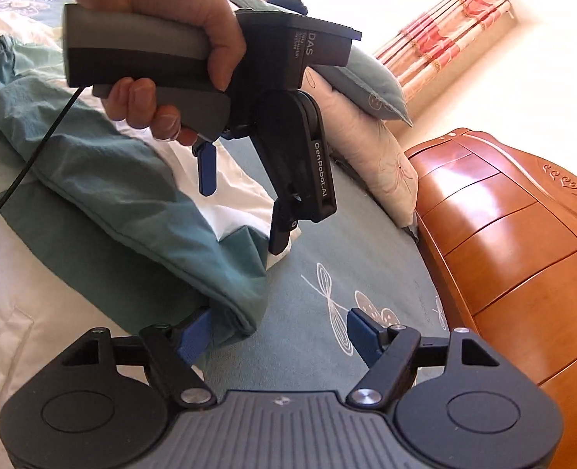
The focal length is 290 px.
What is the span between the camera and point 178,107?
0.14m

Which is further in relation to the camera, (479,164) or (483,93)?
(483,93)

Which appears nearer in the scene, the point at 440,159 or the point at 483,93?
the point at 440,159

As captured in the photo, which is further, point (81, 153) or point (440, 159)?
point (440, 159)

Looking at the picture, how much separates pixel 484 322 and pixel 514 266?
18.2cm

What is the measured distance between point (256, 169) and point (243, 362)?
28.8 centimetres

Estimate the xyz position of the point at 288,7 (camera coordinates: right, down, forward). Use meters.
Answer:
(0.005, -0.872, 0.858)

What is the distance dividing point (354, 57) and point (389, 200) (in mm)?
476

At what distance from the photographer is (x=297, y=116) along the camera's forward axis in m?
0.16

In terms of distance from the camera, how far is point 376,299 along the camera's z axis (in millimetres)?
419

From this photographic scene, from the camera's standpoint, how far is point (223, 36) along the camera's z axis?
0.13 meters

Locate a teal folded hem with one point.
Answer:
(230,305)

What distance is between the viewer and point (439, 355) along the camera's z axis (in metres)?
0.08

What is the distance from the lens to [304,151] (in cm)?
17.4

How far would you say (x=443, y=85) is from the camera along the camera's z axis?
78.81 inches

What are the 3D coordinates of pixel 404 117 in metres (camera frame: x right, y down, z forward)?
(0.353, -0.358, 0.782)

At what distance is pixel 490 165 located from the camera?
973 millimetres

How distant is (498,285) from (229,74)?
767 millimetres
